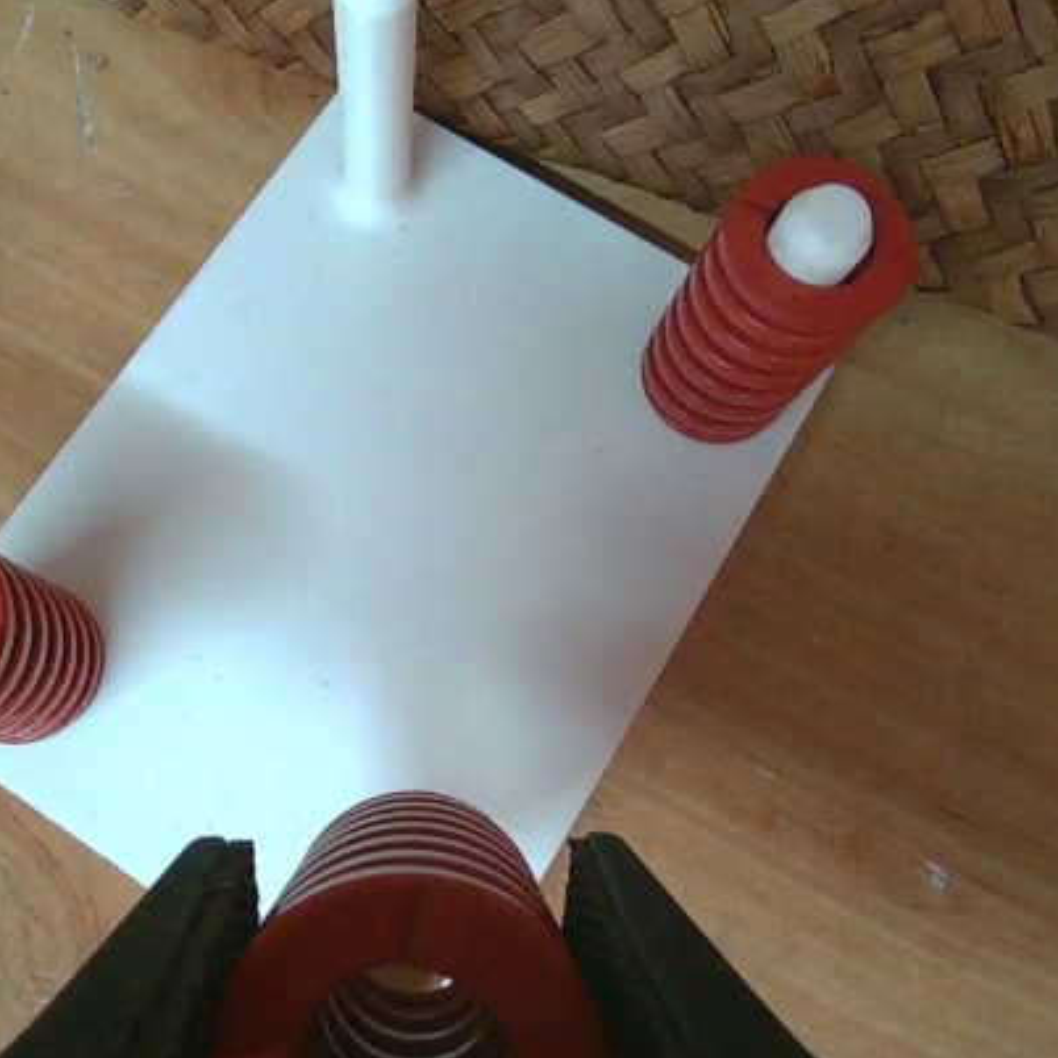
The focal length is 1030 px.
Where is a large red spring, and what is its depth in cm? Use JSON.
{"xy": [409, 1025], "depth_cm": 9.3}
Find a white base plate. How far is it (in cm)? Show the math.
Location: (388, 535)
Edge pixels: (106, 396), (640, 703)
Span in the image = sqrt((640 - 106)**2 + (703 - 396)**2) = 616 px
True span ~ 11.9 cm
Distance = focal length * true span / span in the image = 1030 * 11.9 / 616 = 19.9 cm
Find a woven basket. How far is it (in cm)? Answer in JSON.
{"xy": [1048, 82], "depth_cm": 16.1}
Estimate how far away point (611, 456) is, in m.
0.202
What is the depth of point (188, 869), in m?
0.083
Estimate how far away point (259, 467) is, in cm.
20.0
